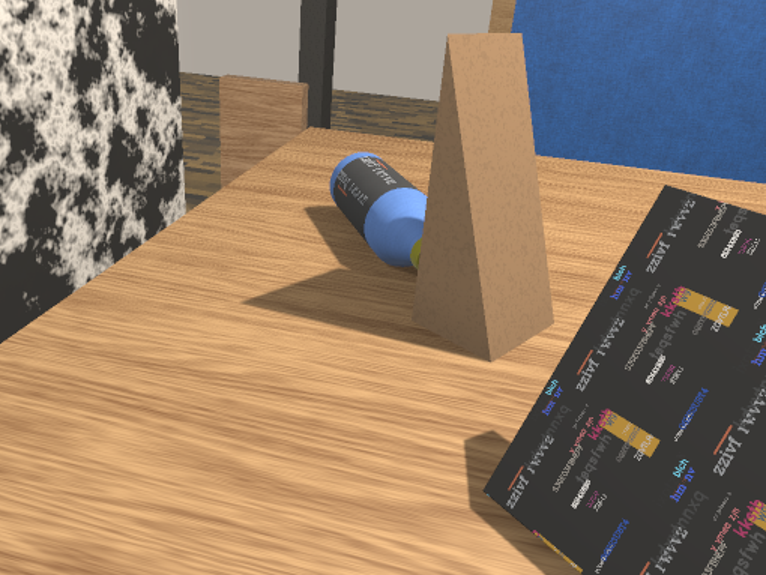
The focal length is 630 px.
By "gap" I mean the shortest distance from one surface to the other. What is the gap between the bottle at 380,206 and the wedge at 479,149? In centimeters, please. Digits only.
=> 0.7
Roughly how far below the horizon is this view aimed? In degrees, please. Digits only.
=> 27
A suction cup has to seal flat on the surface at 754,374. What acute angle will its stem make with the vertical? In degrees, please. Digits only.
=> 56
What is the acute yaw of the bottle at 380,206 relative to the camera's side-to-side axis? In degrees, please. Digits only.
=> 70
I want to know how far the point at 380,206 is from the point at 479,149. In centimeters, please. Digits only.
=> 12.9
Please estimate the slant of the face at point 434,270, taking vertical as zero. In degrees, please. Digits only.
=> 0
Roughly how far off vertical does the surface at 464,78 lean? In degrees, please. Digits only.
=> 19
